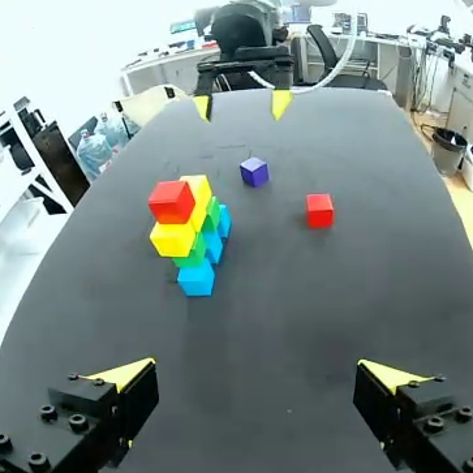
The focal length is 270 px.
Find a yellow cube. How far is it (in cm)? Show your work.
Position in the image: (173, 239)
Edge pixels: (151, 240), (194, 240)
Size in pixels = 194 - 151 = 43 px
True size ≈ 4.2 cm
Distance from the camera = focal length · true size / size in pixels = 270 · 4.2 / 43 = 26.4 cm
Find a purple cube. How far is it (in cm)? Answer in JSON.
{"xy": [256, 170], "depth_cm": 38.7}
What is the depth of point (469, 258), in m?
0.278
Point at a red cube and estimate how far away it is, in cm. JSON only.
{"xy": [171, 198], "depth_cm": 22.8}
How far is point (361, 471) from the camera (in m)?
0.172
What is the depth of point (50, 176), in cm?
130.1
